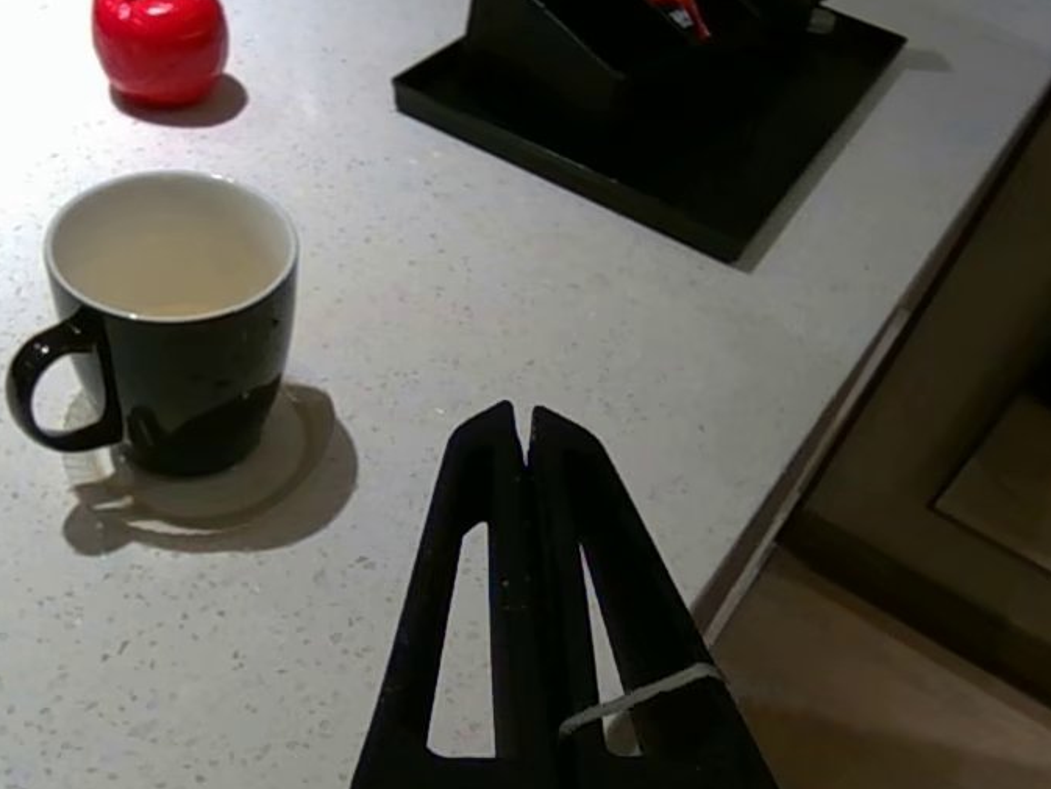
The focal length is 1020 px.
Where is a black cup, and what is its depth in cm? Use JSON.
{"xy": [167, 333], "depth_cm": 34.8}
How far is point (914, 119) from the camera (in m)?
0.703
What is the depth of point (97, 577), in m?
0.389
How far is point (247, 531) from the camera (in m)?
0.412
